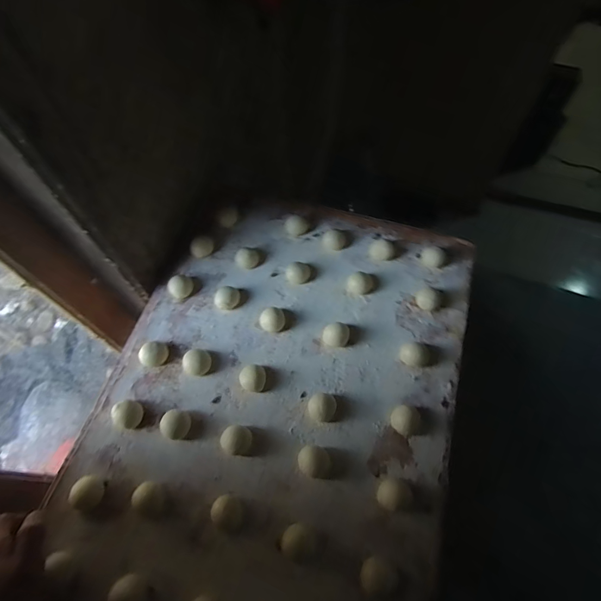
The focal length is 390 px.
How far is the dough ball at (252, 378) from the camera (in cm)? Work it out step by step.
Opposite edges: (238, 378), (267, 378)
True size: about 3.6 cm
Size in the image = 267 - 238 = 29 px
Distance = focal length * true size / size in the image = 390 * 3.6 / 29 = 48.4 cm
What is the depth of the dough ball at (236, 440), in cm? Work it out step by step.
Opposite edges: (219, 440), (253, 440)
True size: about 3.9 cm
Size in the image = 253 - 219 = 34 px
Distance = focal length * true size / size in the image = 390 * 3.9 / 34 = 44.7 cm
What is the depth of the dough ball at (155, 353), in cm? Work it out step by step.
Opposite edges: (137, 354), (169, 354)
True size: about 4.1 cm
Size in the image = 169 - 137 = 32 px
Distance = focal length * true size / size in the image = 390 * 4.1 / 32 = 50.0 cm
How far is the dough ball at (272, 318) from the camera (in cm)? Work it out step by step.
Opposite edges: (258, 320), (286, 320)
True size: about 3.7 cm
Size in the image = 286 - 258 = 28 px
Distance = focal length * true size / size in the image = 390 * 3.7 / 28 = 51.5 cm
